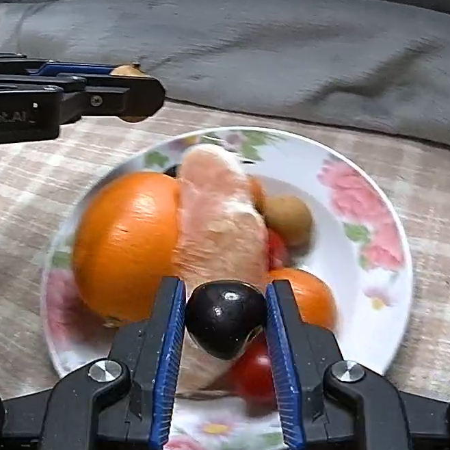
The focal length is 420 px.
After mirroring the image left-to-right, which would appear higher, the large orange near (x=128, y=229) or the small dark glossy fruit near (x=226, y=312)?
the large orange
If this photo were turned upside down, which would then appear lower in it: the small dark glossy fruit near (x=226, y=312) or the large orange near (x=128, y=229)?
the large orange
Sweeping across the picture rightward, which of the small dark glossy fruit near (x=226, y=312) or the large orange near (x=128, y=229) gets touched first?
the large orange
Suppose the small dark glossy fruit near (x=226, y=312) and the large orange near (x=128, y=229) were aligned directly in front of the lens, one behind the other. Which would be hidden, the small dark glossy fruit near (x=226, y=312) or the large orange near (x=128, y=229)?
the large orange
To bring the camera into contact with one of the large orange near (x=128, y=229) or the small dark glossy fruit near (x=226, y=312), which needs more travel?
the large orange
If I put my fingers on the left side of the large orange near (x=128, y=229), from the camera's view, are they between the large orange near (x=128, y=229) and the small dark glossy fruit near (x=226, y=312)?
no
